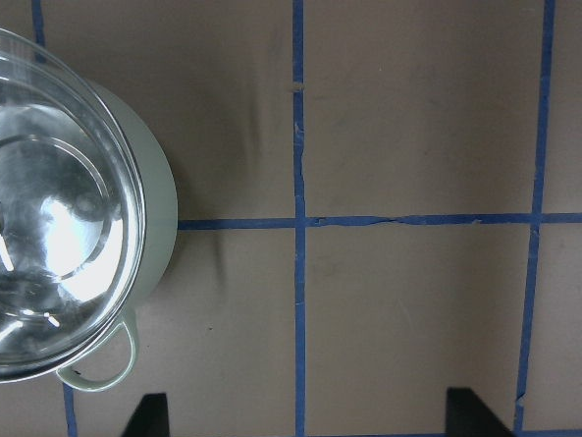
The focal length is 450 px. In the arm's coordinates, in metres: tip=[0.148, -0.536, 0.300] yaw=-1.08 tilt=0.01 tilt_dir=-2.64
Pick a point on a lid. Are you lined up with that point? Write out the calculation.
Lid: pixel (37, 137)
Going straight down, the gripper lands at: (283, 263)
Gap right in the picture ≈ -0.209 m
Gap up in the picture ≈ 0.123 m
Picture right, in the arm's axes = (cos(yaw), sin(yaw)) = (cos(-1.08), sin(-1.08)) = (0.471, -0.882)
Picture up, in the arm's axes = (-sin(yaw), cos(yaw)) = (0.882, 0.471)
Move = gap right × picture right + gap up × picture up = -0.209 × (0.471, -0.882) + 0.123 × (0.882, 0.471) = (0.010, 0.242) m
New position = tip + move = (0.148, -0.536) + (0.010, 0.242) = (0.158, -0.294) m
Distance to move = √(0.010² + 0.242²) = 0.242 m
Lined up (within 0.02 m)? 0.242 ≥ 0.02, so no
